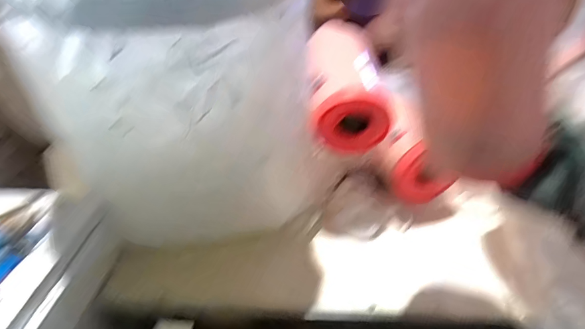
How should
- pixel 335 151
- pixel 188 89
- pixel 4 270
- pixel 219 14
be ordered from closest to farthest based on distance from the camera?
pixel 219 14 → pixel 188 89 → pixel 4 270 → pixel 335 151

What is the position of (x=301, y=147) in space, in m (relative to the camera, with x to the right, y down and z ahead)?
(0.015, -0.028, 0.624)

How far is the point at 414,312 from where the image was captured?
576mm

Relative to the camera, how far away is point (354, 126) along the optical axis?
0.702 meters

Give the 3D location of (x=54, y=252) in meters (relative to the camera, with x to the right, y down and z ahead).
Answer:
(-0.317, 0.117, 0.509)

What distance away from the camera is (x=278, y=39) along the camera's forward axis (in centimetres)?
45.2

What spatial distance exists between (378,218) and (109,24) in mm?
587

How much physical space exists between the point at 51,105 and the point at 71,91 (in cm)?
5.8

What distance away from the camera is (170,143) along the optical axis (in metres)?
0.473

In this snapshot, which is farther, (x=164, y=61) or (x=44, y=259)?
(x=44, y=259)

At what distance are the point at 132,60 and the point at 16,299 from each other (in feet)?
1.050

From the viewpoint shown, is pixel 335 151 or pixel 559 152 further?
pixel 335 151

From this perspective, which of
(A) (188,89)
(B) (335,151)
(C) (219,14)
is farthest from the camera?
(B) (335,151)

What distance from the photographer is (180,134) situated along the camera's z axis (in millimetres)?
458

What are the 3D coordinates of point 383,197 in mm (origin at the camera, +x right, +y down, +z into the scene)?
(184, 66, 770)

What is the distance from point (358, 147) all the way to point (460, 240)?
0.287 meters

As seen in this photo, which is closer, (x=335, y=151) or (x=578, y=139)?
(x=578, y=139)

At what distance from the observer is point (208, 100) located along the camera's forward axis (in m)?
0.440

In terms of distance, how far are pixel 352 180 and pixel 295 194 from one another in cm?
16.2

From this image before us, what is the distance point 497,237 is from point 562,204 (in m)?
0.316

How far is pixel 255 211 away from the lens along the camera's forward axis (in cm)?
62.8

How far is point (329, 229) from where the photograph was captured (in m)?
0.765

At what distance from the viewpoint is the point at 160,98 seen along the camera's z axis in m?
0.419
